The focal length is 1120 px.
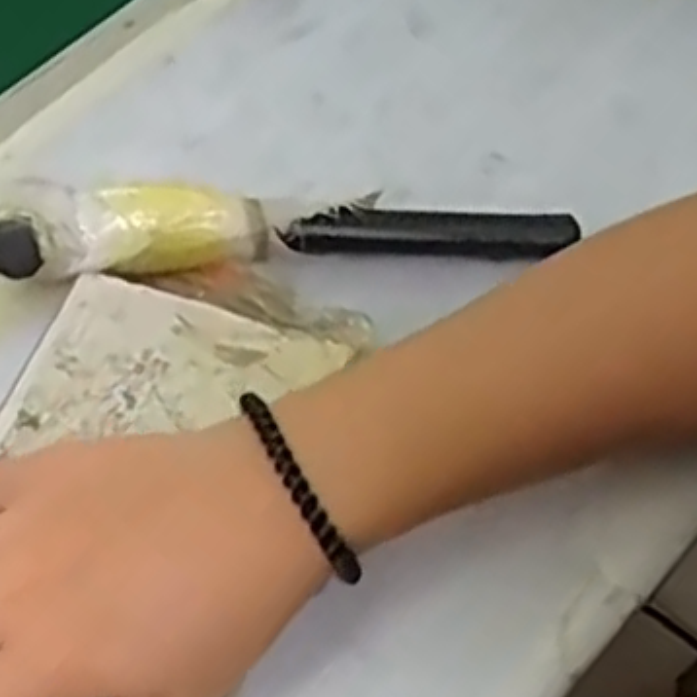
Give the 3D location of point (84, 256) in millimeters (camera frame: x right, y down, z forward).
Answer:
(-98, -34, 411)

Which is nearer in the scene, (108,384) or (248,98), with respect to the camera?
(108,384)

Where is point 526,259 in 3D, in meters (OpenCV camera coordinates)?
(0.067, -0.034, 0.430)

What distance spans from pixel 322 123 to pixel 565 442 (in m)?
0.214

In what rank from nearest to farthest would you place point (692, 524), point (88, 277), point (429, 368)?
point (429, 368) → point (692, 524) → point (88, 277)

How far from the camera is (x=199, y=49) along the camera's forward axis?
0.497m

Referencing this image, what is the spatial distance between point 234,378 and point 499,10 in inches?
9.13

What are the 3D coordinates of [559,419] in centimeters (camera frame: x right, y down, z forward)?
(6.1, 2.1, 32.8)

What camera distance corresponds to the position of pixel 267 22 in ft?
1.677

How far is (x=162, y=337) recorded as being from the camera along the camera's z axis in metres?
0.403

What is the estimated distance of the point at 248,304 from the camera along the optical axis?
41.2 centimetres

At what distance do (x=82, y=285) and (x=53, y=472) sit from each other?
12.5cm

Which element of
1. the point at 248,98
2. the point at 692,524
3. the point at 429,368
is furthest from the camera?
the point at 248,98

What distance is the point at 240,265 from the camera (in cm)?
42.8

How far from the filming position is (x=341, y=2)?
0.515 m

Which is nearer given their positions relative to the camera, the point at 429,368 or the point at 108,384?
the point at 429,368

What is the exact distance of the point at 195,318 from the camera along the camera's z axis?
406mm

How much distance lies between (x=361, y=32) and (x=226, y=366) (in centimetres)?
19.5

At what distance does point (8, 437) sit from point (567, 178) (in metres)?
0.254

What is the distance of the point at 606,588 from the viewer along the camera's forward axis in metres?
0.376

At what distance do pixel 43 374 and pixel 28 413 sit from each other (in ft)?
0.052

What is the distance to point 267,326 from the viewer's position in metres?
0.404
